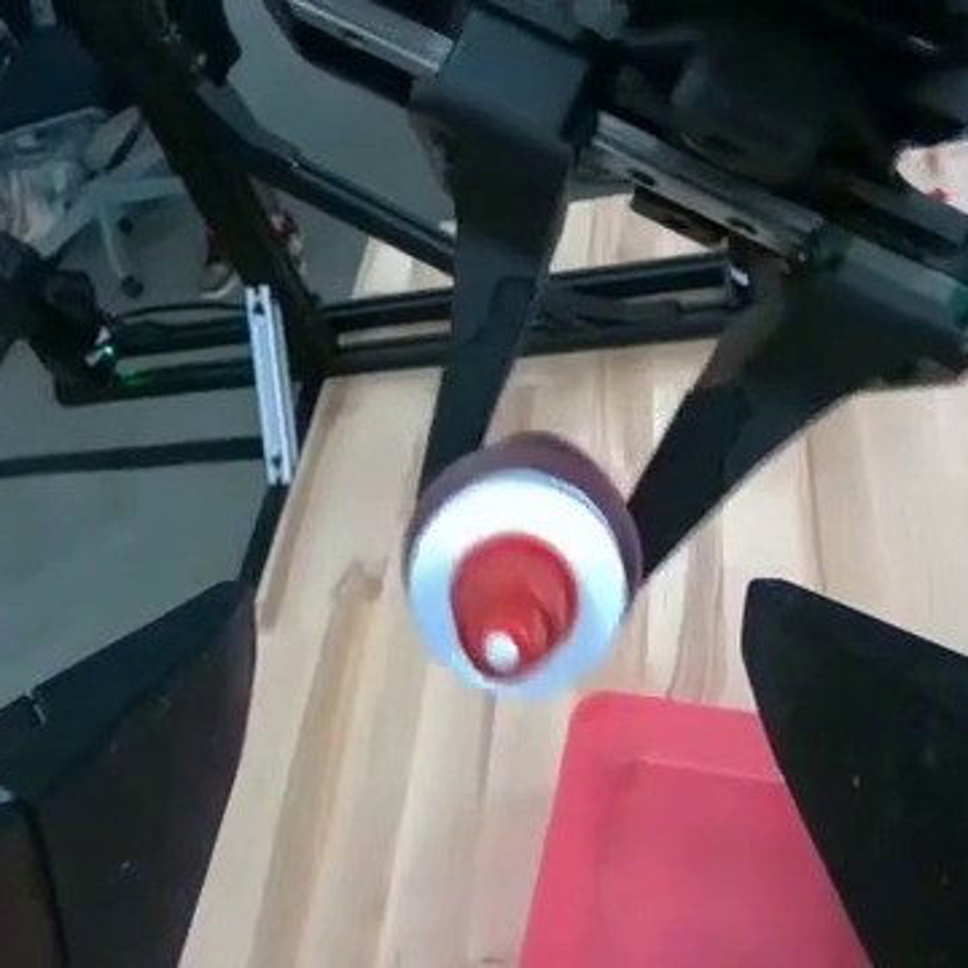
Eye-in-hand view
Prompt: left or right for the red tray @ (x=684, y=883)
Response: right

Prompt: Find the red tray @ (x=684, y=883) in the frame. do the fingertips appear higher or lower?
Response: Higher.

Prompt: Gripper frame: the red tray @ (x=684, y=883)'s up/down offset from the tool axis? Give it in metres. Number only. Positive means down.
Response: +0.282

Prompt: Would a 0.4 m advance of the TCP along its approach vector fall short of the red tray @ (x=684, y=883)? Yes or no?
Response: No.

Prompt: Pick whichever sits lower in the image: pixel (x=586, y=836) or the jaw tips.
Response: Pixel (x=586, y=836).

